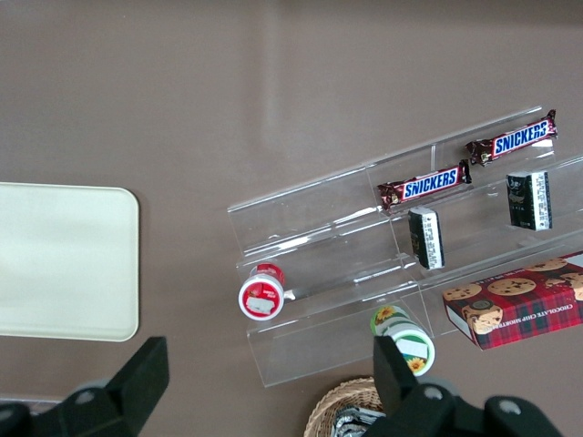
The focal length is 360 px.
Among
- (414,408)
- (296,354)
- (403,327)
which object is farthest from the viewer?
(296,354)

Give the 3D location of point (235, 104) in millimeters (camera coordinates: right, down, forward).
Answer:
(-97, -176, 570)

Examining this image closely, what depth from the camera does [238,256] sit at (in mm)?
593

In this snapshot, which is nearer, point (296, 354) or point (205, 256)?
point (296, 354)

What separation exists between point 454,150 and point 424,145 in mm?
48

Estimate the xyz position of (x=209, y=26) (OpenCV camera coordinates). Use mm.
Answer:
(-134, -291, 558)

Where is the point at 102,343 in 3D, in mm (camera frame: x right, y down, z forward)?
(-330, 217, 618)

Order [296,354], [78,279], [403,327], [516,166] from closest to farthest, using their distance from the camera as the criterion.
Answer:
[403,327], [296,354], [516,166], [78,279]

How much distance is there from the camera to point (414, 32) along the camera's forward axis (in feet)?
1.83

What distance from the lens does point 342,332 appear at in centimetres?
49.8

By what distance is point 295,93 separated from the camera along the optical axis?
1.861 ft

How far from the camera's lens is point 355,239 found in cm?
58.5

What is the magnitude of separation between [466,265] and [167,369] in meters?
0.53

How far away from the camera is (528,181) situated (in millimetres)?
424

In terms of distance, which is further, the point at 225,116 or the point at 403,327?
the point at 225,116

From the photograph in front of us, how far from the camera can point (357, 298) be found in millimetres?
568

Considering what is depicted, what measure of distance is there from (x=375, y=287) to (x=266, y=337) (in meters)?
0.19

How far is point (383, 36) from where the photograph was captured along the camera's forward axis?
558 millimetres

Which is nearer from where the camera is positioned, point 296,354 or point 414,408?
point 414,408

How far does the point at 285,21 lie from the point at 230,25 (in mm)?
86

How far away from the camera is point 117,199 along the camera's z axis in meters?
0.59

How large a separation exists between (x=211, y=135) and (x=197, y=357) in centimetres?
37.1

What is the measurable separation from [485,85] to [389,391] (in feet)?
1.90
